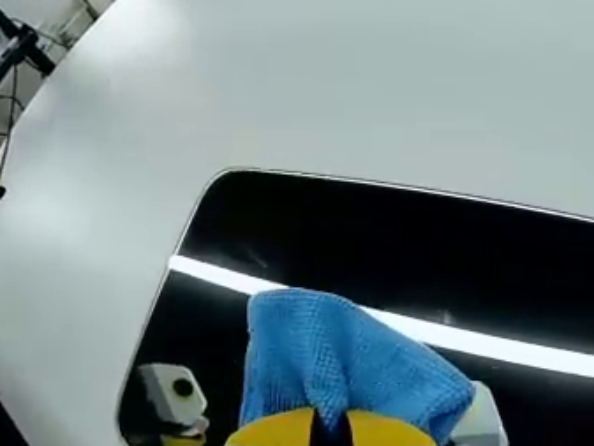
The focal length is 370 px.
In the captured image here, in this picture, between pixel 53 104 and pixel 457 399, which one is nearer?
pixel 457 399

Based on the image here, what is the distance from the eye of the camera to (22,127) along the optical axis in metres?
0.501

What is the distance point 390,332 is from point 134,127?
0.268 meters

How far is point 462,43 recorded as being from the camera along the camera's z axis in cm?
19.8

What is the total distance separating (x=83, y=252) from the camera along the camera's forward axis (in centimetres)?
23.5

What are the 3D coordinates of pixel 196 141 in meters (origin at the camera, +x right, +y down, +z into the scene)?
(-0.067, -0.055, 0.239)

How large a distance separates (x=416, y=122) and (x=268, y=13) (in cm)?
20.6

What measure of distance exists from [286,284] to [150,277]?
0.287ft

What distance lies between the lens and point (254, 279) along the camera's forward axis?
0.545ft

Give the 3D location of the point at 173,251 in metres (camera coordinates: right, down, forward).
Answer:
(-0.069, 0.015, 0.199)

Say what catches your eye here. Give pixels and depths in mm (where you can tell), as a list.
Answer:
- mirror (466,275)
- blue cloth (351,364): 108 mm

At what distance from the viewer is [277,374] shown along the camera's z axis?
0.371ft

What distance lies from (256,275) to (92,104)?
0.332 m

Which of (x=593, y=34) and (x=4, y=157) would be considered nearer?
(x=593, y=34)

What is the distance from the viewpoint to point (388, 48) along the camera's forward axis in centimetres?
21.7

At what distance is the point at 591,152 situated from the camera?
0.135 metres

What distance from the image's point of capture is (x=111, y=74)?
0.384 m

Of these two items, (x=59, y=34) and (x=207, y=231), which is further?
(x=59, y=34)
